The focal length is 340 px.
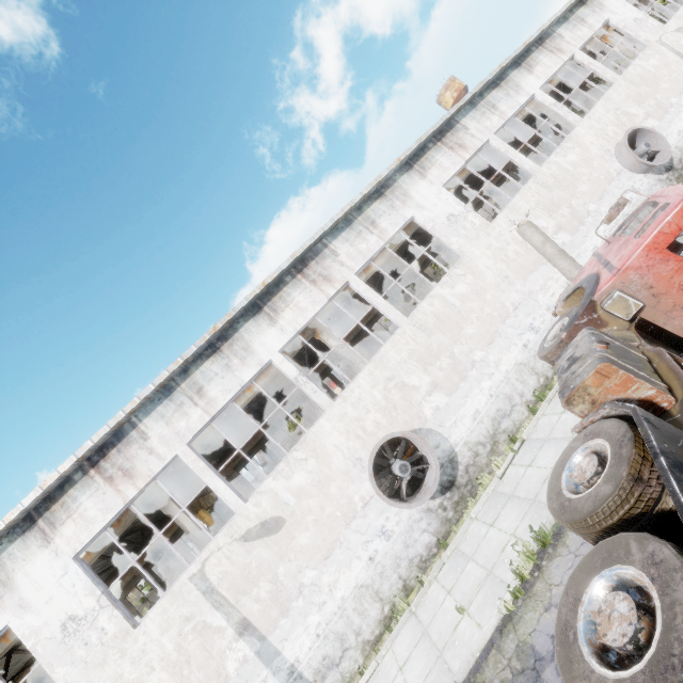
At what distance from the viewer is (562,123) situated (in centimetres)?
2064

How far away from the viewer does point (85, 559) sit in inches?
474

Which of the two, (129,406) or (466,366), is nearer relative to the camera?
(129,406)

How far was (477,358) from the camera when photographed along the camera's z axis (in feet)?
40.6

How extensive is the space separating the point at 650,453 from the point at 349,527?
30.3ft

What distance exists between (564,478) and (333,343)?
11.7 m

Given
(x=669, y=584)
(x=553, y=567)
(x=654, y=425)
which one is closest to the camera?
(x=669, y=584)

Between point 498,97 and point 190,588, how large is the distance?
23.0 m

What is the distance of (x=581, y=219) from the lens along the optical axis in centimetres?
1459

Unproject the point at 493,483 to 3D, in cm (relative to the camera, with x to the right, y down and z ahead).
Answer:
(466, 437, 1047)

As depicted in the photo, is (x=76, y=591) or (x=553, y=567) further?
(x=76, y=591)

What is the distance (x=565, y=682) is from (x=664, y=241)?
6.16 metres

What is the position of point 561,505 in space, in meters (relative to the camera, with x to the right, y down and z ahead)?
(2.35, 1.75, 3.64)

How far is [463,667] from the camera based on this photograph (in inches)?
256

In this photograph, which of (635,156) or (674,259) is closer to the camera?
(674,259)

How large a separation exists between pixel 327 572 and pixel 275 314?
828 cm

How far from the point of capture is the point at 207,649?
365 inches

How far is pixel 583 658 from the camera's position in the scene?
2.40m

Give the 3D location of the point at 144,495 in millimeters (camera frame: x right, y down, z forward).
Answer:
(-7365, 5768, 12773)

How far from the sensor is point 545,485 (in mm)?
8523

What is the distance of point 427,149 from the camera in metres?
15.0

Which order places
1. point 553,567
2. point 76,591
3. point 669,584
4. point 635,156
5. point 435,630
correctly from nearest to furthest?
1. point 669,584
2. point 553,567
3. point 435,630
4. point 76,591
5. point 635,156

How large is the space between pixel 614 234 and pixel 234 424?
22735mm
